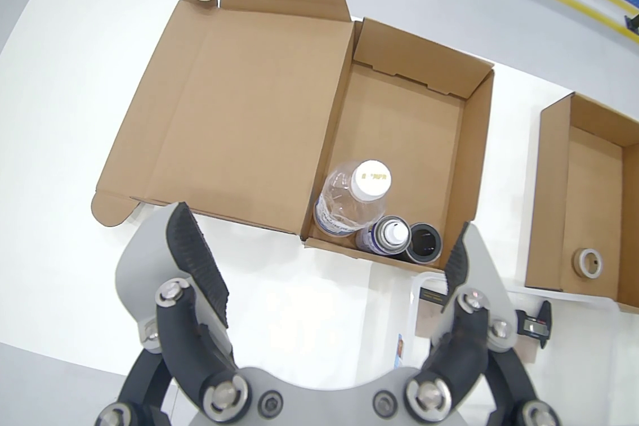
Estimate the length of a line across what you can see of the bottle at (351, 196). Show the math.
Physical span ~ 6.5 cm
Opposite edges: (324, 185), (385, 211)
Span in pixels = sqrt((385 - 324)**2 + (211 - 185)**2) = 66 px
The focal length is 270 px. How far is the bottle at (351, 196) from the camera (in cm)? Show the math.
Depth = focal length * physical span / span in pixels = 270 * 6.5 / 66 = 26.6 cm
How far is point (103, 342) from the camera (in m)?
0.326
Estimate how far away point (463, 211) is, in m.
0.379
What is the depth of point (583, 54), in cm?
162.3
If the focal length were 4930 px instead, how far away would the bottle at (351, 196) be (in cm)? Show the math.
Depth = focal length * physical span / span in pixels = 4930 * 6.5 / 66 = 485.5 cm
